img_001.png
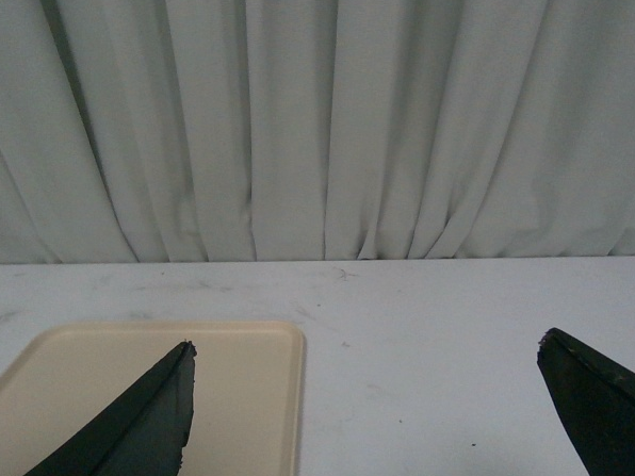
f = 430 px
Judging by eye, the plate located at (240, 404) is 41cm from the camera.
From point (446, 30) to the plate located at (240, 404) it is 44cm.
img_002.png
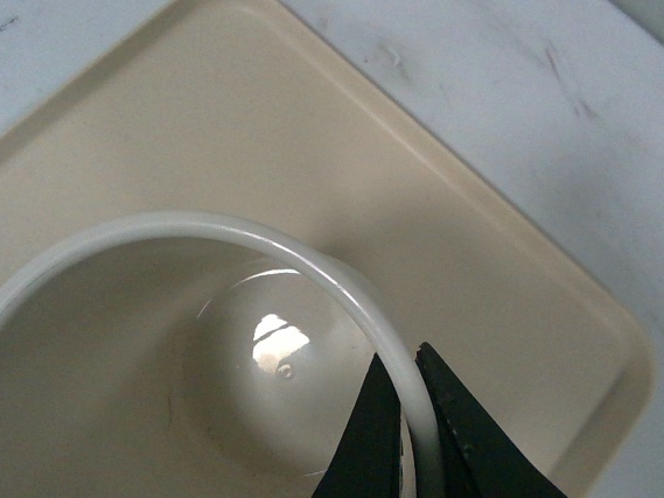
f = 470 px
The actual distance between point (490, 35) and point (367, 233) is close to 14cm.
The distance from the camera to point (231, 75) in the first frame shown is 47cm.
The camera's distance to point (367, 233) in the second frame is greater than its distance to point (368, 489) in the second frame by 17cm.
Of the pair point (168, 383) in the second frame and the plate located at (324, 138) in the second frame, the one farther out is the plate located at (324, 138) in the second frame.
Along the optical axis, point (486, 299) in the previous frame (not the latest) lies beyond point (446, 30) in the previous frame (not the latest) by 9cm.
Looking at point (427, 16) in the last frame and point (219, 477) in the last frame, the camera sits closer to point (219, 477) in the last frame.
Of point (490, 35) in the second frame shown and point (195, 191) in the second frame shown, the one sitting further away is point (490, 35) in the second frame shown.
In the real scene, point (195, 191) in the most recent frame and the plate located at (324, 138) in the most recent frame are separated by 7cm, point to point.
